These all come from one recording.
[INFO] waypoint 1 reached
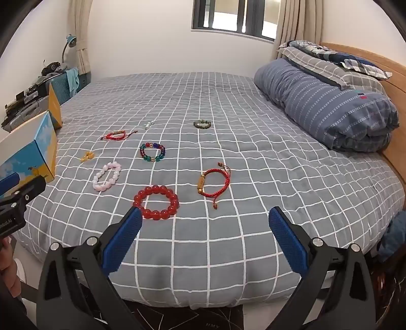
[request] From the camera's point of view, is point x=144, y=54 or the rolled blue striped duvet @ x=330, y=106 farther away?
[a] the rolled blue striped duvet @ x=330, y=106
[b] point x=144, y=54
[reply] [b] point x=144, y=54
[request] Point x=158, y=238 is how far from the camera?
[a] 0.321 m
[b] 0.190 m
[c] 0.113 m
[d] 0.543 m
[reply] [b] 0.190 m
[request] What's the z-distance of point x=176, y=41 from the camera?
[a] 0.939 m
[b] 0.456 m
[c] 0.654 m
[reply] [a] 0.939 m
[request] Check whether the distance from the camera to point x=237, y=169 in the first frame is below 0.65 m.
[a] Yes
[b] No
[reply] [a] Yes
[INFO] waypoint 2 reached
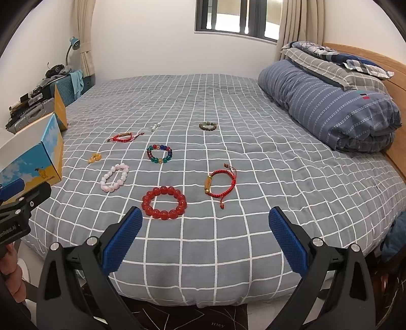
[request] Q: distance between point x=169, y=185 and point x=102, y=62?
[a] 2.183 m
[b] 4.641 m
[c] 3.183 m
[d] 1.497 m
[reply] [d] 1.497 m
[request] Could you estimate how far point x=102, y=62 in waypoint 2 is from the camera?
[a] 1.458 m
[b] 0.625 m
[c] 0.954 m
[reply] [c] 0.954 m
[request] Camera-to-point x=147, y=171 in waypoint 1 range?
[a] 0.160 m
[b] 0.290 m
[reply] [b] 0.290 m
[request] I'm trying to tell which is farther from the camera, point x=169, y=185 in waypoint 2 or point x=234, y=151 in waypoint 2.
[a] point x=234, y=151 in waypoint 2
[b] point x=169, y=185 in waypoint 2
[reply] [a] point x=234, y=151 in waypoint 2
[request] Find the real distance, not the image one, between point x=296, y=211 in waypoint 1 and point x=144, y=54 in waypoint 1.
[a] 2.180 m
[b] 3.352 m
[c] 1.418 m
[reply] [c] 1.418 m
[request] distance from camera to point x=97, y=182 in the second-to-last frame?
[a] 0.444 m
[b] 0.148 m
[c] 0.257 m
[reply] [c] 0.257 m
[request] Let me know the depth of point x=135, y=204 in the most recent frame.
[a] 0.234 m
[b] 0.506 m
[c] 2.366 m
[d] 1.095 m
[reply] [a] 0.234 m
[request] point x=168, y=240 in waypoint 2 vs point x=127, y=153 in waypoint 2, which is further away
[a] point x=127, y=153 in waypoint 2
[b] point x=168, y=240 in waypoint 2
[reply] [a] point x=127, y=153 in waypoint 2
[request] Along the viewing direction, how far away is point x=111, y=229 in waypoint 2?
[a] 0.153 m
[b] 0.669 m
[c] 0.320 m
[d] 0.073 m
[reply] [d] 0.073 m
